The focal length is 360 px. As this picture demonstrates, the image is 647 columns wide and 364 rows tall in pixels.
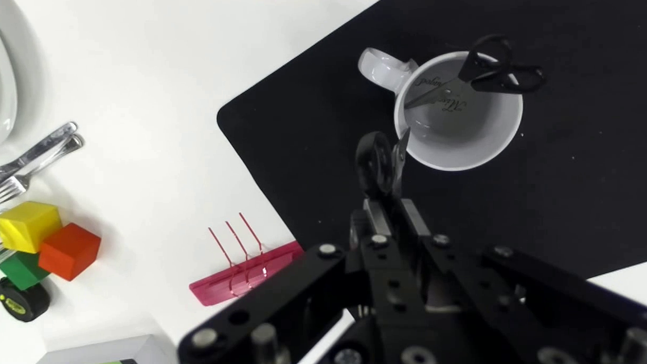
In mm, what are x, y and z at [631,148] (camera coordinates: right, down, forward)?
(291, -32, 348)

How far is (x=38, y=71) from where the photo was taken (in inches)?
16.52

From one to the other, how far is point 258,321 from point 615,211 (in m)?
0.424

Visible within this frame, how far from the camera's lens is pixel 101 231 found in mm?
508

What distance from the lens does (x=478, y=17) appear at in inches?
12.77

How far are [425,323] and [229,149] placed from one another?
370 mm

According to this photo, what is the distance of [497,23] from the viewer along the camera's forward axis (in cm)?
32.3

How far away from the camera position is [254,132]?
405 millimetres

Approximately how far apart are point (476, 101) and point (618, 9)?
0.129 metres

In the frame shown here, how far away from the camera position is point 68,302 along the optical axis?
58.9cm

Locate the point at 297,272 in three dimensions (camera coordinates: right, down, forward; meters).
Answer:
(-0.008, 0.027, 0.109)

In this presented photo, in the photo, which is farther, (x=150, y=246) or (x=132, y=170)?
(x=150, y=246)

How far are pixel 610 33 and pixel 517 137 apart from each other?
11.0 centimetres

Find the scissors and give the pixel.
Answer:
(374,163)

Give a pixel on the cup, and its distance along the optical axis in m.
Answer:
(472,143), 0.310 m

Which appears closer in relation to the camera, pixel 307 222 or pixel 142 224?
pixel 307 222

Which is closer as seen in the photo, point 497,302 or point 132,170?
point 497,302

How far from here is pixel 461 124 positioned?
13.83 inches

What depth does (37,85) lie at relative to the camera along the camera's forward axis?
1.402ft
